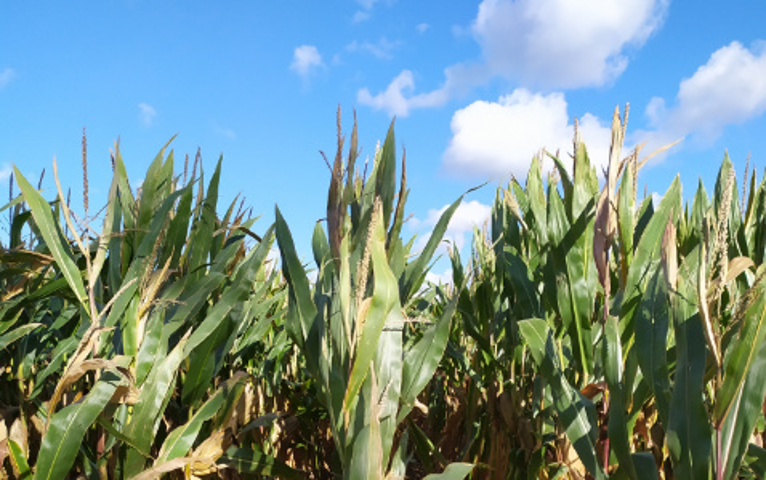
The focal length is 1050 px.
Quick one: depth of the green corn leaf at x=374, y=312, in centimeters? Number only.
268.0
